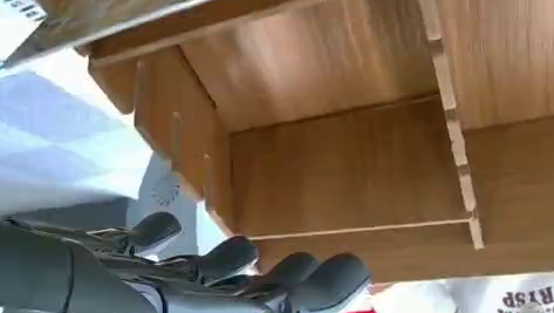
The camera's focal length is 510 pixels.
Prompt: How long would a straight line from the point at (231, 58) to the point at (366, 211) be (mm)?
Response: ~82 mm

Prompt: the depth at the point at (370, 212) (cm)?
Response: ~20.2 cm

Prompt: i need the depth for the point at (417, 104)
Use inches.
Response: ~8.3 in

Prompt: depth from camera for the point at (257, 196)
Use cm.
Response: ~22.3 cm

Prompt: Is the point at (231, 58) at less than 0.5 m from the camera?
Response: yes

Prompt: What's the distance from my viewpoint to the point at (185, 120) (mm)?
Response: ~203 mm

